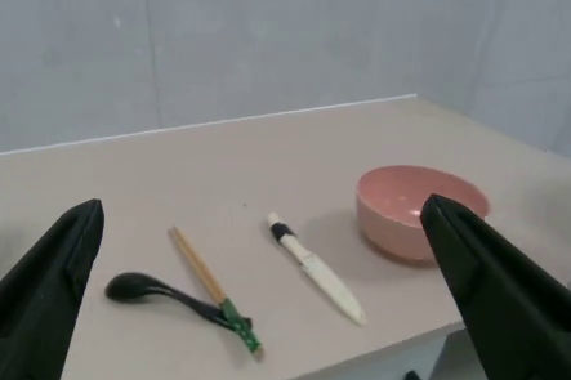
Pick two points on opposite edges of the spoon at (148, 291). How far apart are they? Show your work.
Physical size ~ 12.1 cm
Edge pixels: (109, 282), (219, 309)
Apparent size = sqrt((219 - 109)**2 + (309 - 282)**2) = 113 px
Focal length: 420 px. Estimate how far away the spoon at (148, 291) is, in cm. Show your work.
Depth = focal length * physical size / apparent size = 420 * 12.1 / 113 = 45.0 cm
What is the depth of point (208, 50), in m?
0.767
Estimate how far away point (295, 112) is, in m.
0.914
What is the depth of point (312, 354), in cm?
39.0
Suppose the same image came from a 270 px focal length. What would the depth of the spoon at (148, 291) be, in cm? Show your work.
Depth = focal length * physical size / apparent size = 270 * 12.1 / 113 = 28.9 cm
